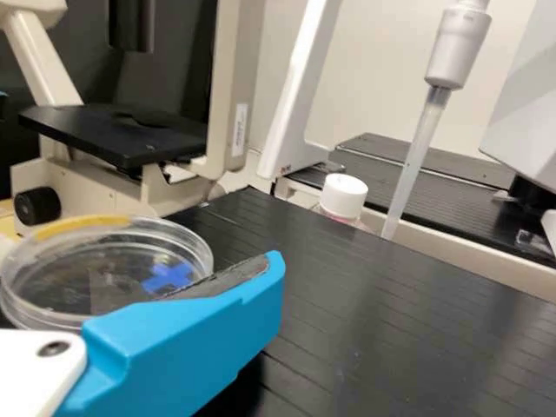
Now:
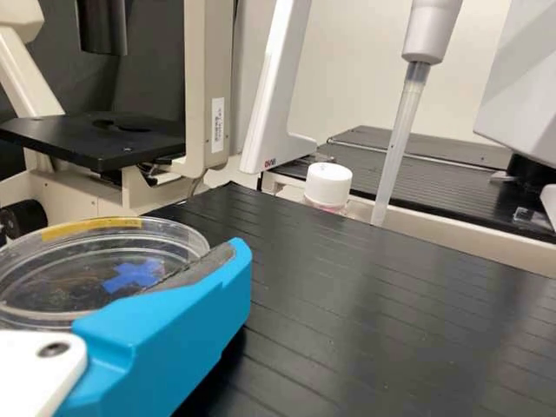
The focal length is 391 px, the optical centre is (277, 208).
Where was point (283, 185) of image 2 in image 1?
[295, 191]
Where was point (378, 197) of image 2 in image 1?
[390, 212]
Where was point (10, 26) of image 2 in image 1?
[34, 12]
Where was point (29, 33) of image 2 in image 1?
[51, 20]
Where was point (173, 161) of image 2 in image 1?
[192, 160]
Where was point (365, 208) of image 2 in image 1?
[376, 221]
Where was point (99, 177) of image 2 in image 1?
[115, 170]
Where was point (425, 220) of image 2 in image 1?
[431, 235]
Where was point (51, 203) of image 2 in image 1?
[67, 193]
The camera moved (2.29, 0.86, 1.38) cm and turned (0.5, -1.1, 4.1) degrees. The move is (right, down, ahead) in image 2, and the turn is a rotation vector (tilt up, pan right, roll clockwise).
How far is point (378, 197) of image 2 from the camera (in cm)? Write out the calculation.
In image 1: (390, 212)
Lens distortion: small
Corrected for the turn = (390, 212) rotated by (-0.5, 1.1, -4.1) degrees = (398, 207)
Shift in x = 398 - 378 = 20 px
Pixels from centre = 398 - 277 = 121 px
Depth = (focal length * move right - pixels from centre * move ahead) / shift = (391 * 2.29 - 121 * 1.38) / 20 = (895.39 - 166.98) / 20 = 728.41 / 20 = 36.4 cm
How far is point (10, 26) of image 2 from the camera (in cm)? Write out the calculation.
In image 1: (34, 12)
Lens distortion: small
Corrected for the turn = (34, 12) rotated by (-0.5, 1.1, -4.1) degrees = (32, 36)
Shift in x = 32 - 10 = 22 px
Pixels from centre = 32 - 277 = -245 px
Depth = (focal length * move right - pixels from centre * move ahead) / shift = (391 * 2.29 - (-245) * 1.38) / 22 = (895.39 - (-338.1)) / 22 = 1233.49 / 22 = 56.1 cm
